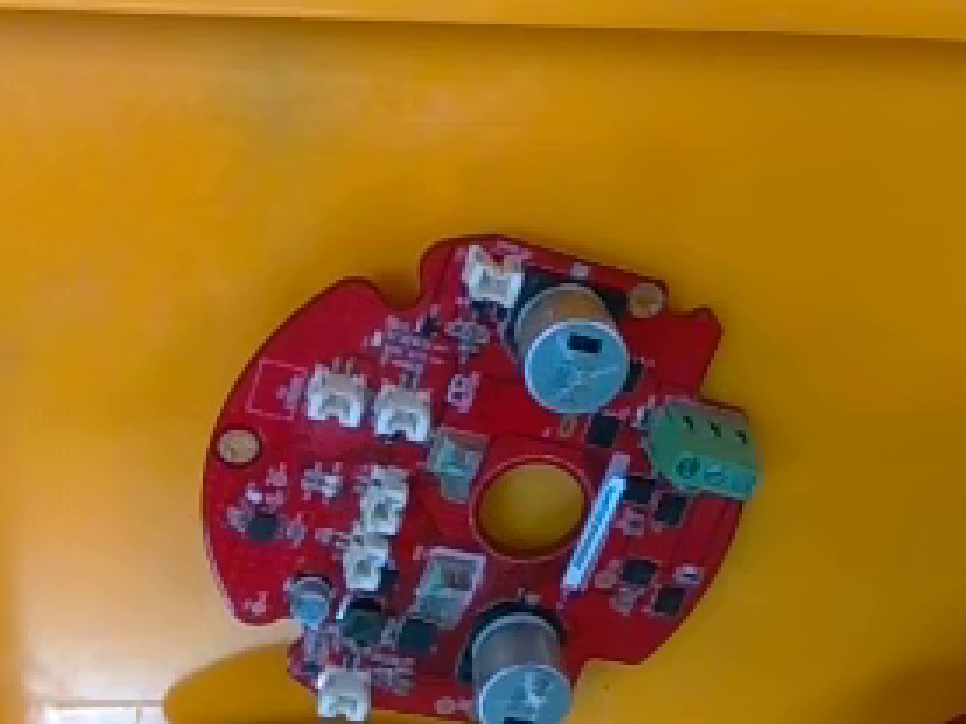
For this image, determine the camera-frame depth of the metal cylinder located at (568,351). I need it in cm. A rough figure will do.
21
